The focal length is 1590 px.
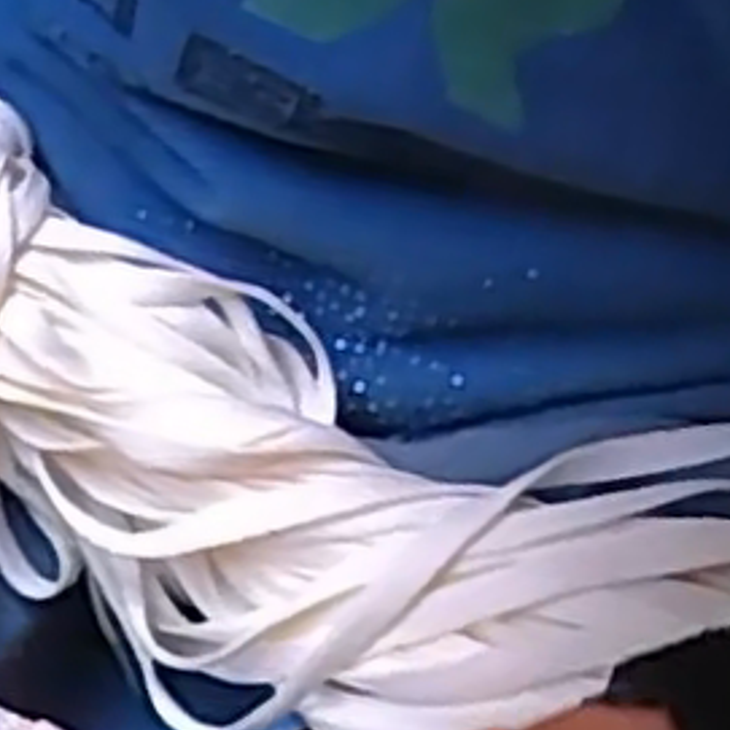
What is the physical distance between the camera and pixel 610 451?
33.4 cm

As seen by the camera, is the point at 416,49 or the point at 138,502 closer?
the point at 416,49

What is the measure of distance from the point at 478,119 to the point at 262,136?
48mm

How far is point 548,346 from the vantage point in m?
0.351

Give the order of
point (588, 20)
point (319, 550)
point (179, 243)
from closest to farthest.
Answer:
point (588, 20) → point (319, 550) → point (179, 243)

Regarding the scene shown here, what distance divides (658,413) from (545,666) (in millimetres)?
62

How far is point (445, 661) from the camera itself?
32.0 centimetres

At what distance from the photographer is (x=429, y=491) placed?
1.062 ft

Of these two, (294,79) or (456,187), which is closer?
(294,79)

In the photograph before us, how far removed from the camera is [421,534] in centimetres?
31.9

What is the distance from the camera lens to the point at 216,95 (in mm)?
308

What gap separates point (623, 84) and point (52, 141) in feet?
0.450

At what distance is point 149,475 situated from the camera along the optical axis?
33.3cm

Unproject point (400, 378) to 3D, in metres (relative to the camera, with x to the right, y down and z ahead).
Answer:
(0.008, 0.003, 0.358)

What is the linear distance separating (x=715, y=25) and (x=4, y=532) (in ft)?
0.632

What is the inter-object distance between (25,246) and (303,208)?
2.31 inches

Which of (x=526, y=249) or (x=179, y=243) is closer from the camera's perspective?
(x=526, y=249)

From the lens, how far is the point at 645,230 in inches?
12.78

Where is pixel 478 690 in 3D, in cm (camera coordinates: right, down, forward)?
(2.2, 6.3, 31.9)

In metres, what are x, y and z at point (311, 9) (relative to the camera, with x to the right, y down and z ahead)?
(-0.010, -0.066, 0.290)

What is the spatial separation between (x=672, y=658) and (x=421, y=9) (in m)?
0.125

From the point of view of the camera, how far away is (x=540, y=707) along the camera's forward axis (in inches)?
12.41

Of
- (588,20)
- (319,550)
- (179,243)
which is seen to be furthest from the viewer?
(179,243)
